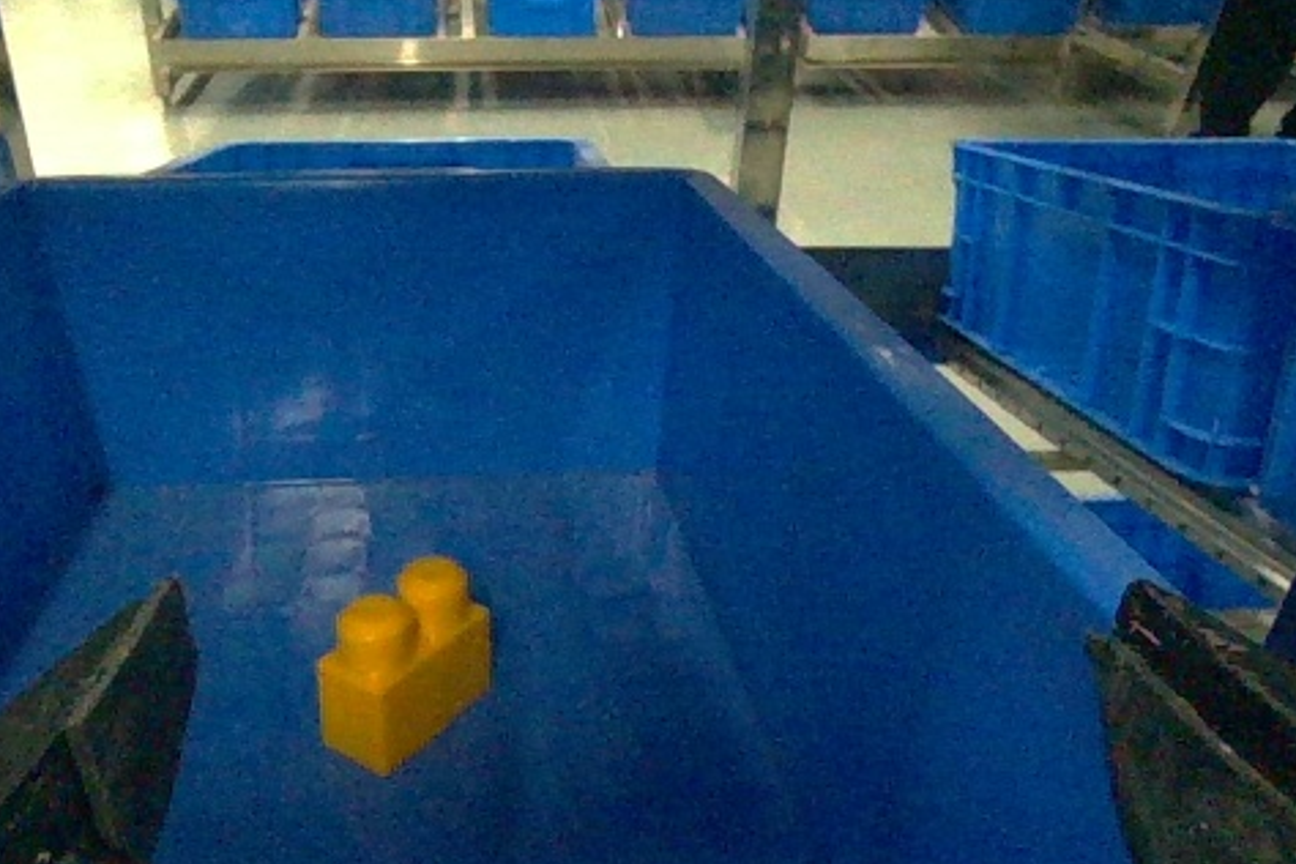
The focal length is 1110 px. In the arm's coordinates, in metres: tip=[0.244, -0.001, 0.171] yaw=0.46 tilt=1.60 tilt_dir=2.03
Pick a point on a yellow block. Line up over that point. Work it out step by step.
Yellow block: at (403, 663)
Where the gripper would land: below the picture
Offset right in the picture ≈ -0.056 m
Offset up in the picture ≈ 0.218 m
Picture right, in the arm's axes = (cos(yaw), sin(yaw)) = (cos(0.46), sin(0.46)) = (0.896, 0.444)
Picture up, in the arm's axes = (-sin(yaw), cos(yaw)) = (-0.444, 0.896)
Move = offset right × picture right + offset up × picture up = -0.056 × (0.896, 0.444) + 0.218 × (-0.444, 0.896) = (-0.147, 0.170) m
Target = tip + move = (0.244, -0.001) + (-0.147, 0.170) = (0.097, 0.169) m
Distance to move = √((-0.147)² + 0.170²) = 0.225 m
Lined up to begin with (within 0.02 m)? 0.225 ≥ 0.02, so no
